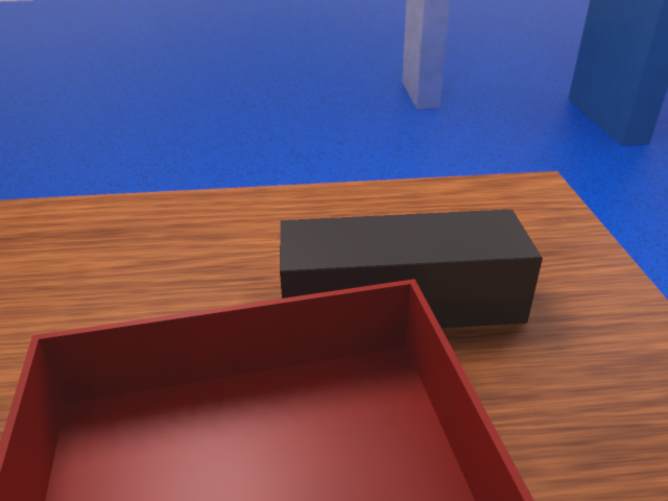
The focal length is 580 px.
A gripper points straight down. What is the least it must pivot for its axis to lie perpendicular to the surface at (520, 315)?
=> 90 degrees
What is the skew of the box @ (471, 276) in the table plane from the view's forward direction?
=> 87 degrees
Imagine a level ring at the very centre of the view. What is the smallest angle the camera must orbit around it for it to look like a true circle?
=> 55 degrees
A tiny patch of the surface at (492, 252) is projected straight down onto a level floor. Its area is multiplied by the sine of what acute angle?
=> 90 degrees
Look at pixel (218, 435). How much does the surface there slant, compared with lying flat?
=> 0 degrees
